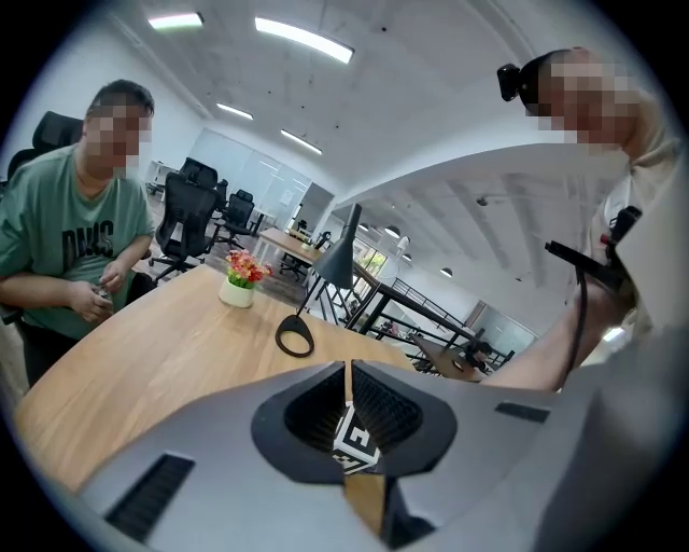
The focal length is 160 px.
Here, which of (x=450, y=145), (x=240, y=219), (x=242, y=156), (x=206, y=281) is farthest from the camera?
(x=242, y=156)

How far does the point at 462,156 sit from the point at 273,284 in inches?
107.82

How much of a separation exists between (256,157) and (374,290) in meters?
5.300

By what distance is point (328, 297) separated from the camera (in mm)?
2118

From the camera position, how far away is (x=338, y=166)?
447.9 centimetres

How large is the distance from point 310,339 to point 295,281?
2574 mm

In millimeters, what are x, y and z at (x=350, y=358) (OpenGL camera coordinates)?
(16, -331, -628)

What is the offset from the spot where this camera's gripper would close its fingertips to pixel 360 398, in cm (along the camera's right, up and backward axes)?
(0.1, -2.5, 1.9)

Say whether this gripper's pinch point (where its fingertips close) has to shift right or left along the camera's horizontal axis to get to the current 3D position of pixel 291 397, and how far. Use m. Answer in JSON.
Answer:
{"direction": "left", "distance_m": 0.032}

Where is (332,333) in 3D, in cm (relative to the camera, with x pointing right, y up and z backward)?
(-6.6, -25.7, -72.4)

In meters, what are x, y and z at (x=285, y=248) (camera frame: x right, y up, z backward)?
(-0.716, 0.347, -1.839)

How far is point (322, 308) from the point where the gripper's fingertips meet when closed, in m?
2.063

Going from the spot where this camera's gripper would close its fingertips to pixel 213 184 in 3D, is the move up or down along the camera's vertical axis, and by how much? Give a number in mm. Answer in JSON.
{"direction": "up", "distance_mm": 783}

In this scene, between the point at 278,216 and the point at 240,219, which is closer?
the point at 240,219

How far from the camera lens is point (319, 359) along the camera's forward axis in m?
0.524

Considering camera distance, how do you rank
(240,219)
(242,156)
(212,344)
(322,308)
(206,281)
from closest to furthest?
1. (212,344)
2. (206,281)
3. (322,308)
4. (240,219)
5. (242,156)

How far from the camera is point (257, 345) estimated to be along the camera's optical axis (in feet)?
1.394

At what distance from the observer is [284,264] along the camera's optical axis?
3.276m

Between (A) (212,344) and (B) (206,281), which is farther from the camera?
(B) (206,281)

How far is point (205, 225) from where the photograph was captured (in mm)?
1117

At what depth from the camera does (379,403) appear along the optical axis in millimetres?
73

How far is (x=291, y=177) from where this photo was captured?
438.6 cm

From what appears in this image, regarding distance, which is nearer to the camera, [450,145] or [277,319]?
[277,319]

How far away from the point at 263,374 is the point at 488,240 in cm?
495.7

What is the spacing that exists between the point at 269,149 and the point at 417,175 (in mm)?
4724

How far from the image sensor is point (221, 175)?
11.688 feet

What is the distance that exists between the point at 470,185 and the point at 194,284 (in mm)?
3889
